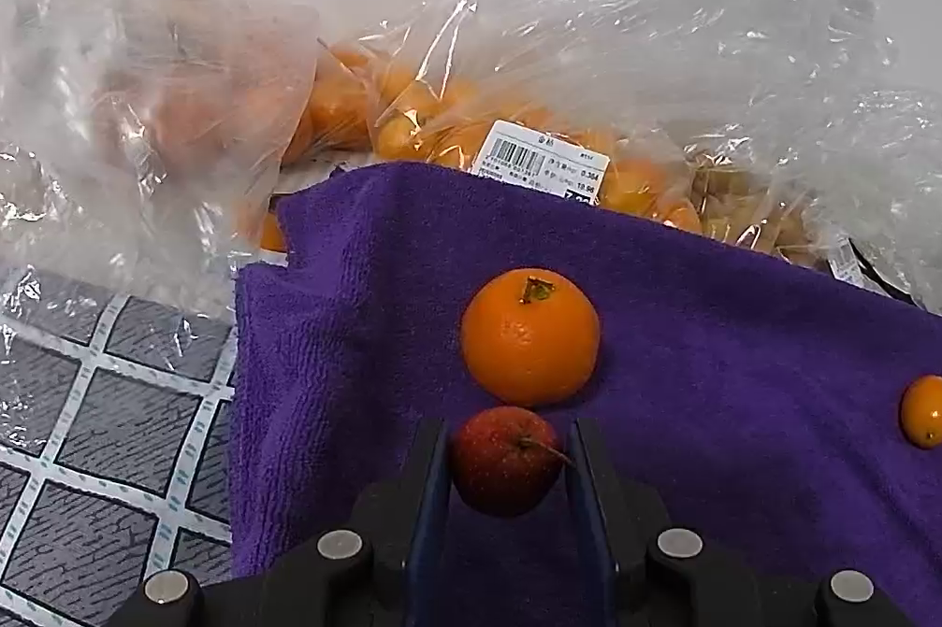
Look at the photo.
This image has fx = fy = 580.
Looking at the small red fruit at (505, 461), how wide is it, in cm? 2.4 cm
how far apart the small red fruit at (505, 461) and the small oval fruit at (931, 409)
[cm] 21.6 cm
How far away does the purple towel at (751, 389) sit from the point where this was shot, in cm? 21.5 cm
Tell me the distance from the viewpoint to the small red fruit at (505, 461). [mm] 111 mm
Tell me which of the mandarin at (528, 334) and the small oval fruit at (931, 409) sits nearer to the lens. the mandarin
